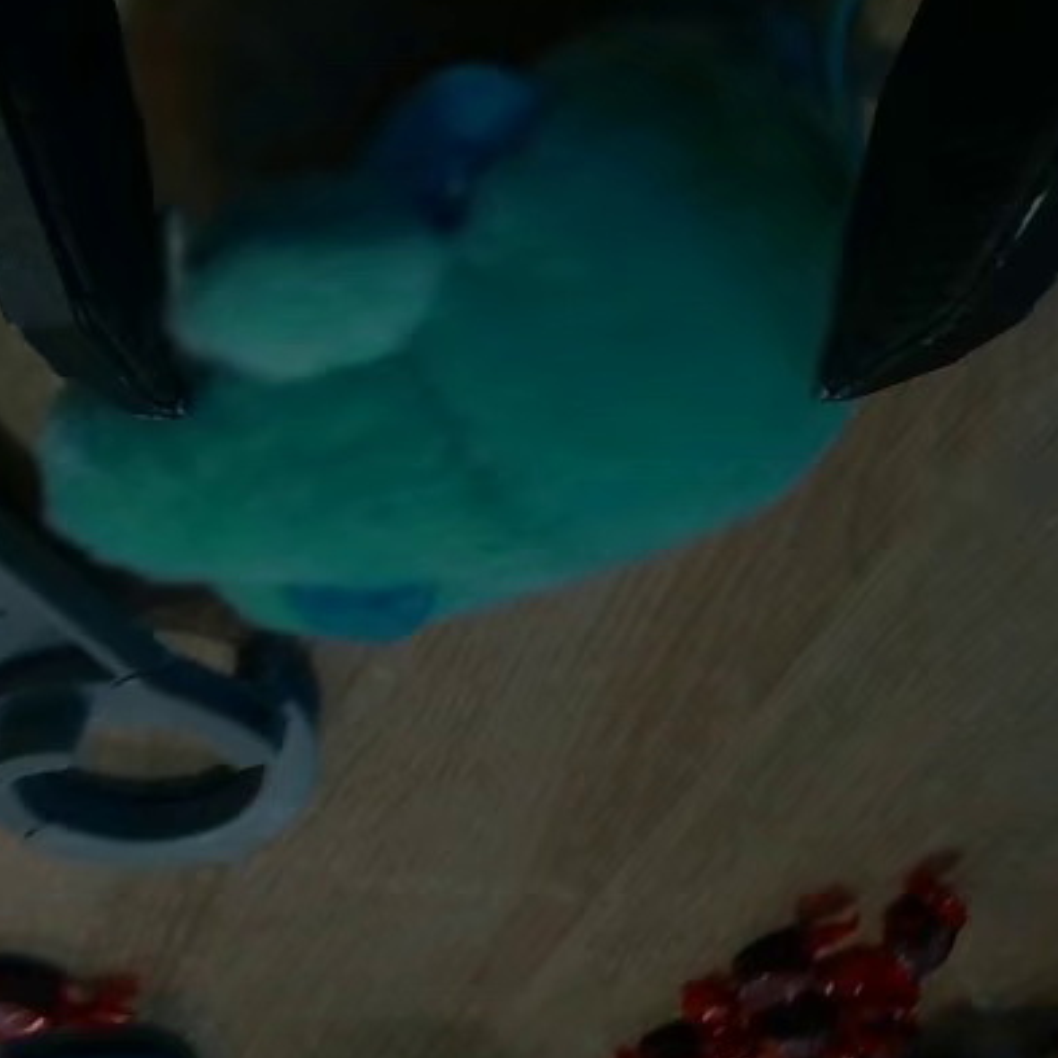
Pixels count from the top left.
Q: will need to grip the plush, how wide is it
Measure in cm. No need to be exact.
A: It's about 6 cm across.
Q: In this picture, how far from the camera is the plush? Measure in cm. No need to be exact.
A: Approximately 11 cm.
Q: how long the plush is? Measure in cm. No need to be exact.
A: 9 cm.
